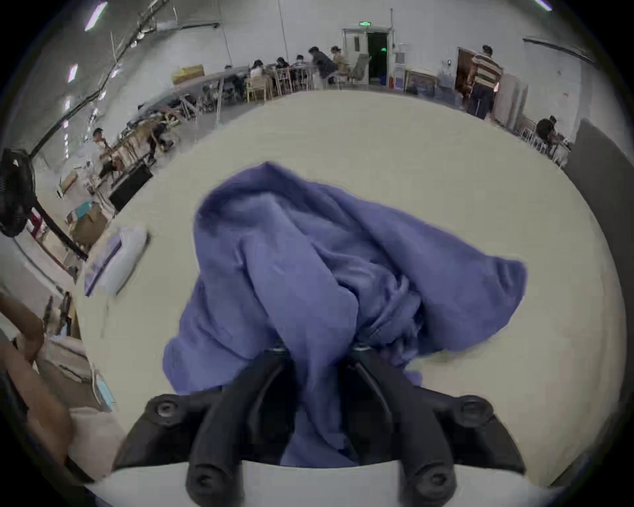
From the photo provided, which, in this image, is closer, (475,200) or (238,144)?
(475,200)

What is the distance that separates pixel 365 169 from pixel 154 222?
0.371m

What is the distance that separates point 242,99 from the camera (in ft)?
12.513

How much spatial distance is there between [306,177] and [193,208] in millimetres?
186

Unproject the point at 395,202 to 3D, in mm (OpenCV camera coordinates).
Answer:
(95, -63, 211)

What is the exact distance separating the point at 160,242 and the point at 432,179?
0.426m

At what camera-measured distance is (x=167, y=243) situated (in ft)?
0.714

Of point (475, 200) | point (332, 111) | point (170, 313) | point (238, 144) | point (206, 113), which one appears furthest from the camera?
point (206, 113)

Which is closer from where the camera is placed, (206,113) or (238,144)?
(238,144)

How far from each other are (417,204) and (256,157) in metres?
0.290

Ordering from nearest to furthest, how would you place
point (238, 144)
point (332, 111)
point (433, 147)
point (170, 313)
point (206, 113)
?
point (170, 313), point (433, 147), point (238, 144), point (332, 111), point (206, 113)

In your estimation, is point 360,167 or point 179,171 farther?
point 179,171

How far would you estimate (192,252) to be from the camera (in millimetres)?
202

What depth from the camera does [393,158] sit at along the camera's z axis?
0.273 metres

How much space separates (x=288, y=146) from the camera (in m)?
0.328

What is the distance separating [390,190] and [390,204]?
2.8 cm

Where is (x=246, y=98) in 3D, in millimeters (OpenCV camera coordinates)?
(-1967, -4304, 3785)

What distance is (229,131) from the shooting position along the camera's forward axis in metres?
0.480

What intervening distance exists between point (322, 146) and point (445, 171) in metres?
0.225

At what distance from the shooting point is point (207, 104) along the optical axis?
13.229 feet

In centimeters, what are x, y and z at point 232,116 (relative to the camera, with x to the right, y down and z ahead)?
(-176.5, -287.6, 295.6)

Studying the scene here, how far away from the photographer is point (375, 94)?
69.7 centimetres

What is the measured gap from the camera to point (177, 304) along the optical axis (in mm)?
165
